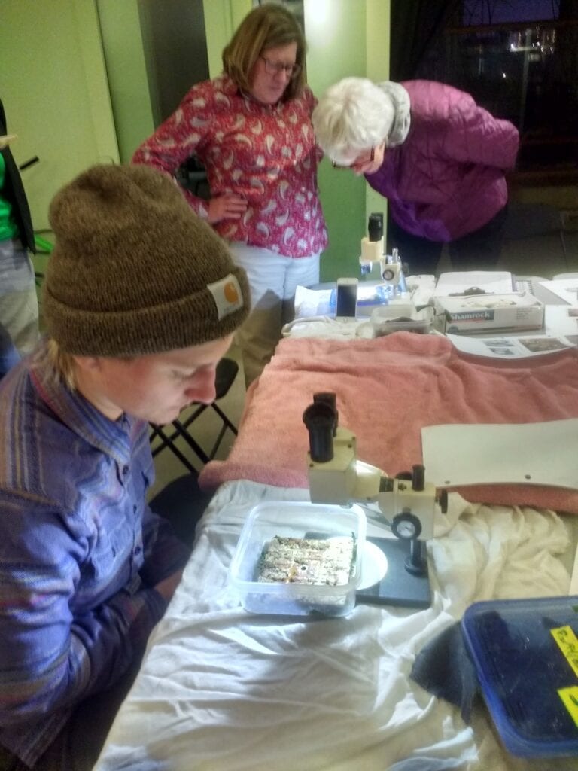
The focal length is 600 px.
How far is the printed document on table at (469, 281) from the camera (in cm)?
211.9
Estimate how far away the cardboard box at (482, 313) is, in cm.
177.8
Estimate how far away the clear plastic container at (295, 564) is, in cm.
90.4
